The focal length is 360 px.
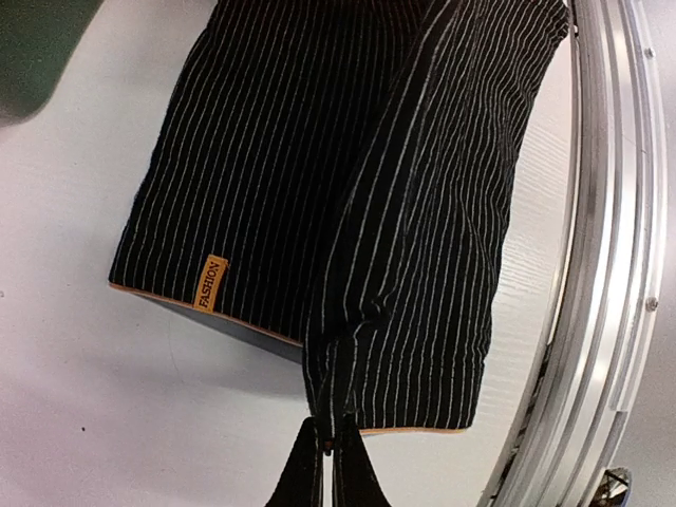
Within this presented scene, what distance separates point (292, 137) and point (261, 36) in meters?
0.068

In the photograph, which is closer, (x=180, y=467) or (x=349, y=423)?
(x=349, y=423)

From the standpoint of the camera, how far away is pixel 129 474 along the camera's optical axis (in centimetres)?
16.1

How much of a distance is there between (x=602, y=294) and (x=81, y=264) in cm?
32.4

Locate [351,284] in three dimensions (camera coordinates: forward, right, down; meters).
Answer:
(0.127, 0.008, 0.013)

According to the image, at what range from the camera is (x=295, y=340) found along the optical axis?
0.551 feet

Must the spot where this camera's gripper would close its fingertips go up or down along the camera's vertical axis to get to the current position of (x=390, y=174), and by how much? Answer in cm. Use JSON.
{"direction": "up", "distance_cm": 7.9}

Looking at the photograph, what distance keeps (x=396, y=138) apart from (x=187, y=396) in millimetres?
161

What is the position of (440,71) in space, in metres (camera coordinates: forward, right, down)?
(0.136, 0.048, -0.075)

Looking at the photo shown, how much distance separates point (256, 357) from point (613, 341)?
0.790ft

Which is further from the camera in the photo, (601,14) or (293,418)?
(601,14)

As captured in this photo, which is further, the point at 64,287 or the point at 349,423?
the point at 64,287

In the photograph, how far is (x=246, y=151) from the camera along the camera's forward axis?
0.566 feet

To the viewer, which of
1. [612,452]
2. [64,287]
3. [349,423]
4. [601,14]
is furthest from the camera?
[601,14]

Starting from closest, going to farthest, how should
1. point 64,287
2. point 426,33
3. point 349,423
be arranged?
1. point 349,423
2. point 426,33
3. point 64,287

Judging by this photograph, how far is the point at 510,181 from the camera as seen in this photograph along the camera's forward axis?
19.5cm

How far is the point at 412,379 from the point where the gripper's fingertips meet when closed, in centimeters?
6.9

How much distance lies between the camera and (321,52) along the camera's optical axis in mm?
183

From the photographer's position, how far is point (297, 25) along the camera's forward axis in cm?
18.3

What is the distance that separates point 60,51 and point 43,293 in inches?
5.83

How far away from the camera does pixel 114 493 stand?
0.520ft

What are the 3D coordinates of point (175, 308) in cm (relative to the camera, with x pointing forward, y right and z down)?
(17.1, -7.8, 3.2)

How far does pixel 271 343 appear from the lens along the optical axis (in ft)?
0.581

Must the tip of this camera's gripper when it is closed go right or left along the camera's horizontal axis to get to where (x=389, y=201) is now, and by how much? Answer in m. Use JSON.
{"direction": "right", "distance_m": 0.022}

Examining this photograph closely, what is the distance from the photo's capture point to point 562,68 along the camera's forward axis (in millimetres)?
214

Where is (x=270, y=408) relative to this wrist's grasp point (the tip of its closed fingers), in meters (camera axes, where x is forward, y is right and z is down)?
(0.082, -0.030, 0.032)

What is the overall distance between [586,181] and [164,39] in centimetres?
29.5
